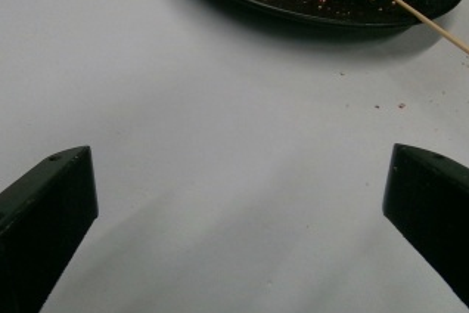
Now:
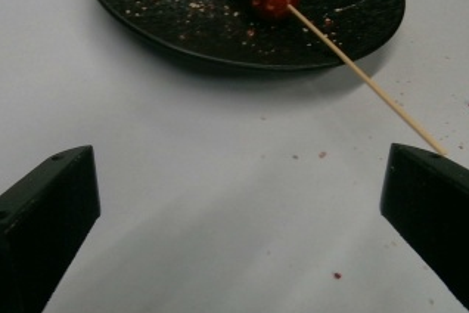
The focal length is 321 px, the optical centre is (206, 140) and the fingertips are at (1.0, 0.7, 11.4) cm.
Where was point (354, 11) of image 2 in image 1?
out of view
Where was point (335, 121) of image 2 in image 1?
[409, 78]
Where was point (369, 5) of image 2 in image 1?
out of view
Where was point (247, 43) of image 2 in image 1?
[322, 7]
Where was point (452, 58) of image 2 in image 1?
out of view
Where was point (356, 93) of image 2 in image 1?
[425, 55]
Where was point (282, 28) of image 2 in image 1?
out of view
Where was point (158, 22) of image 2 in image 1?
out of view
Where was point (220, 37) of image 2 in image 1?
[296, 2]
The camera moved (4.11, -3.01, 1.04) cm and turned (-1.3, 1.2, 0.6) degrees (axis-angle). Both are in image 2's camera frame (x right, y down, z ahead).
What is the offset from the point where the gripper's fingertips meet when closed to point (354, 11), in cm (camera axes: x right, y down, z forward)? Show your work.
In image 1: out of view, so can't triangulate
Depth by eye ≈ 20.4 cm
Right of the camera = (x − centre x) × depth ÷ focal length = (354 − 206) × 20.4 ÷ 321 = 9.4 cm
Down from the camera = (y − centre y) × depth ÷ focal length = (11 − 140) × 20.4 ÷ 321 = -8.2 cm
From the fingertips = (right, down, depth) − fingertips = (9.4, -8.2, 20.4) − (1.0, 0.7, 11.4) = (8.4, -8.9, 9.0) cm
Between the fingers? no
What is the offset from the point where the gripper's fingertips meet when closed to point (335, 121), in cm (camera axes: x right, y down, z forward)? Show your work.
In image 1: (409, 78)
Lens distortion: small
Corrected for the turn = (409, 78) rotated by (1.3, -1.2, -0.6) degrees = (400, 69)
Shift in x = 400 − 335 = 65 px
Pixels from centre = 400 − 206 = 194 px
Depth = (focal length × move right − pixels from centre × move ahead) ÷ shift = (321 × 4.11 − 194 × 1.04) ÷ 65 = (1319.31 − 201.76) ÷ 65 = 1117.55 ÷ 65 = 17.2 cm
Right of the camera = (x − centre x) × depth ÷ focal length = (335 − 206) × 17.2 ÷ 321 = 6.9 cm
Down from the camera = (y − centre y) × depth ÷ focal length = (121 − 140) × 17.2 ÷ 321 = -1.0 cm
From the fingertips = (right, down, depth) − fingertips = (6.9, -1.0, 17.2) − (1.0, 0.7, 11.4) = (5.9, -1.7, 5.8) cm
Between the fingers? no
